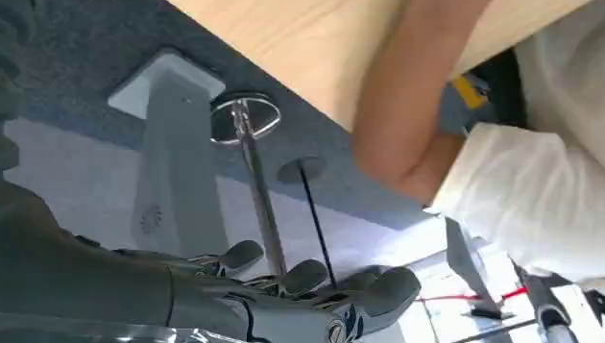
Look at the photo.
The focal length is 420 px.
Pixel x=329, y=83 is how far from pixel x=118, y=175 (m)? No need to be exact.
1.6

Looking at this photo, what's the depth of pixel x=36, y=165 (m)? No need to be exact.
1.6

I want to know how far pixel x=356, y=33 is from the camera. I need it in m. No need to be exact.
0.4

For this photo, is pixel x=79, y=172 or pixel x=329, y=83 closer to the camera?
pixel x=329, y=83

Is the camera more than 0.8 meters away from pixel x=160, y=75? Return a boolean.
True

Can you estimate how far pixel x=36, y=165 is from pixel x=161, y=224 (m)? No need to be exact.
0.8

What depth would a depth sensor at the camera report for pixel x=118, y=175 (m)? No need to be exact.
1.8

